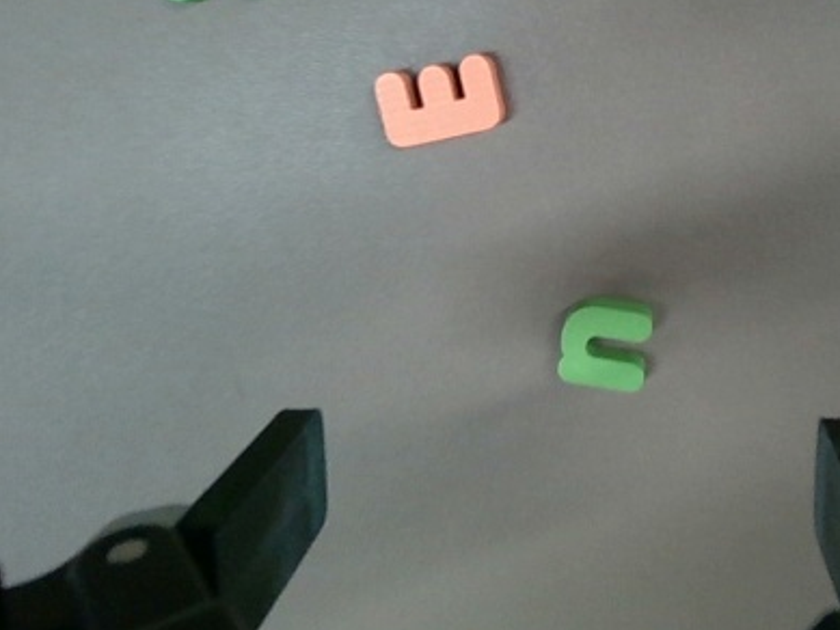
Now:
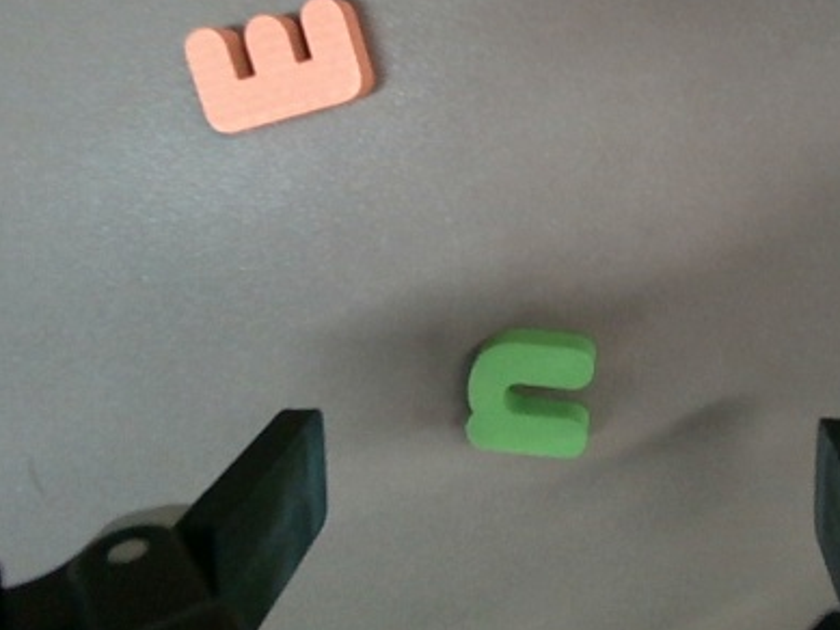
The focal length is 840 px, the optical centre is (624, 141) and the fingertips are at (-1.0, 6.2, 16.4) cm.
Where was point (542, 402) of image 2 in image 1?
[613, 350]
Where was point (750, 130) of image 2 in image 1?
[775, 161]
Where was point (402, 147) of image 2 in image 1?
[522, 163]
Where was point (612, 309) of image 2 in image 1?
[668, 285]
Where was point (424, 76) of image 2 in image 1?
[541, 112]
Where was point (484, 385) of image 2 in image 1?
[572, 336]
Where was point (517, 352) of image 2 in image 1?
[597, 314]
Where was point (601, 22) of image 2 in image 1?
[670, 79]
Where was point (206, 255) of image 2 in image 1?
[374, 234]
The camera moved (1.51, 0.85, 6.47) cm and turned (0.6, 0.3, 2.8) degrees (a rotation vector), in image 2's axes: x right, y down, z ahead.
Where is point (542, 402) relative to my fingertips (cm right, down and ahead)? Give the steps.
In image 1: (613, 350)
Lens distortion: small
With the camera's turn undone = (613, 350) rotated by (-0.6, -0.3, -2.8) degrees = (619, 360)
Disparity in x = 619 − 542 = 77 px
Pixels from centre = 619 − 624 = -5 px
Depth = (focal length × move right − pixels from centre × move ahead) / disparity = (840 × 1.51 − (-5) × 6.47) / 77 = (1268.4 − (-32.35)) / 77 = 1300.75 / 77 = 16.9 cm
Right of the camera = (x − centre x) × depth / focal length = (542 − 624) × 16.9 / 840 = -1.6 cm
Down from the camera = (y − centre y) × depth / focal length = (402 − 141) × 16.9 / 840 = 5.3 cm
From the fingertips = (right, down, depth) − fingertips = (-1.6, 5.3, 16.9) − (-1.0, 6.2, 16.4) = (-0.6, -0.9, 0.5) cm
Would the fingertips close on that exact spot? maybe
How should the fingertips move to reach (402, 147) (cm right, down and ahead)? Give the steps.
In image 1: (522, 163)
Lens distortion: small
With the camera's turn undone = (522, 163) rotated by (-0.6, -0.3, -2.8) degrees = (519, 177)
Disparity in x = 519 − 402 = 117 px
Pixels from centre = 519 − 624 = -105 px
Depth = (focal length × move right − pixels from centre × move ahead) / disparity = (840 × 1.51 − (-105) × 6.47) / 117 = (1268.4 − (-679.35)) / 117 = 1947.75 / 117 = 16.6 cm
Right of the camera = (x − centre x) × depth / focal length = (402 − 624) × 16.6 / 840 = -4.4 cm
Down from the camera = (y − centre y) × depth / focal length = (147 − 141) × 16.6 / 840 = 0.1 cm
From the fingertips = (right, down, depth) − fingertips = (-4.4, 0.1, 16.6) − (-1.0, 6.2, 16.4) = (-3.4, -6.1, 0.2) cm
Would the fingertips close on that exact spot? no
